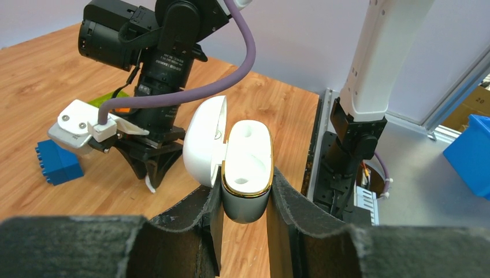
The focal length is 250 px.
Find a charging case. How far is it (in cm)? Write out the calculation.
Position in the image: (240, 153)
Edges: (194, 113), (268, 195)
Size in pixels = sqrt((268 - 194)**2 + (195 - 113)**2) = 110 px
Actual size ~ 4.7 cm
Depth = focal length * actual size / size in pixels = 250 * 4.7 / 110 = 10.7 cm
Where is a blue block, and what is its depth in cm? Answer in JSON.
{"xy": [58, 161], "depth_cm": 34.7}
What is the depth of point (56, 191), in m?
0.348
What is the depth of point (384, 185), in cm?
49.6
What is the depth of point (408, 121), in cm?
68.9
